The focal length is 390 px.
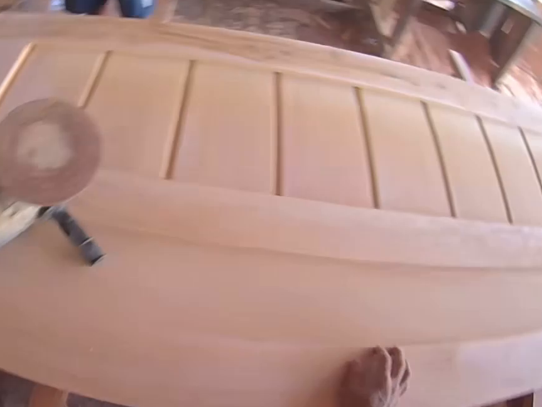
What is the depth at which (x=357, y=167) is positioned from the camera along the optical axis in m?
0.83

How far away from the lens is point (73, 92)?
0.76 meters

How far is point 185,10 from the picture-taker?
8.072ft

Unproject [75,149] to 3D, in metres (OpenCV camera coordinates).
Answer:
(-0.285, -0.077, 0.510)

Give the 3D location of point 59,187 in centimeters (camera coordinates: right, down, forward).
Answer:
(-30.1, -1.7, 49.5)

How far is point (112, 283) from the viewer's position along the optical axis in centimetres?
56.5

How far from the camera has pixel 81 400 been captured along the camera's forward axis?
1144mm

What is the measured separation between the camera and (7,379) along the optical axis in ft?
3.60

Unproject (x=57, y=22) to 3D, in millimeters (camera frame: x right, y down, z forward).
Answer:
(-544, -478, 822)

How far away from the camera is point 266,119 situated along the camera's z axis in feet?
2.75

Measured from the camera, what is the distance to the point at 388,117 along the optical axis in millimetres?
932

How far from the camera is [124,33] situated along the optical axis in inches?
34.53
